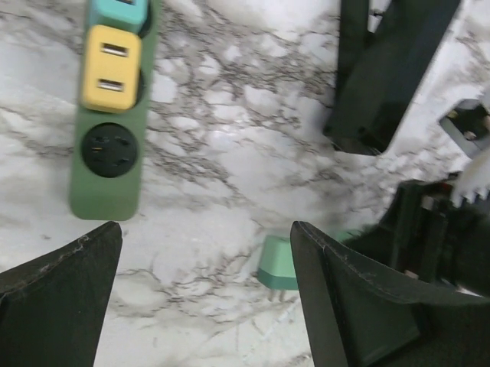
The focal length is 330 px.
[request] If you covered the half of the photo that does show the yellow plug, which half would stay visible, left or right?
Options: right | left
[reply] right
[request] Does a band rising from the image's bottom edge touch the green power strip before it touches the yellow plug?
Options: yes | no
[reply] yes
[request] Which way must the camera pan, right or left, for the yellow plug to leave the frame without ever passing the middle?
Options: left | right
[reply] right
